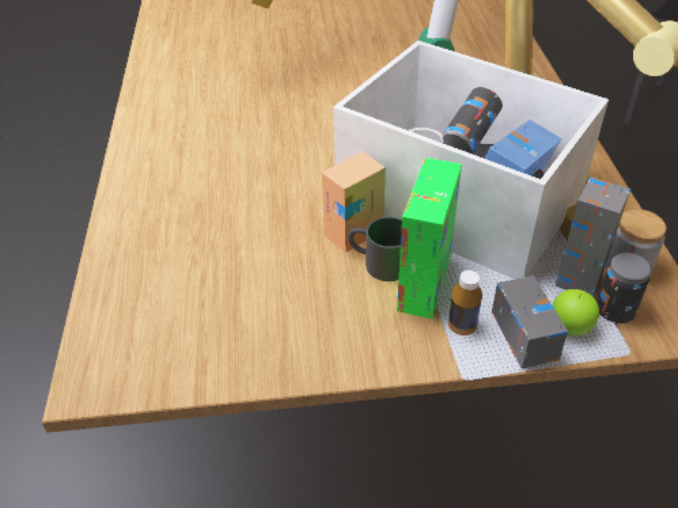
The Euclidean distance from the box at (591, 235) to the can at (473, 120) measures thirty centimetres.
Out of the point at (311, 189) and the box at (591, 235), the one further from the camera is the point at (311, 189).
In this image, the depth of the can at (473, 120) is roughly one hundred twenty-seven centimetres.
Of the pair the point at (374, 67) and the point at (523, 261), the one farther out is the point at (374, 67).
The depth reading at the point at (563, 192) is one hundred twenty-five centimetres.
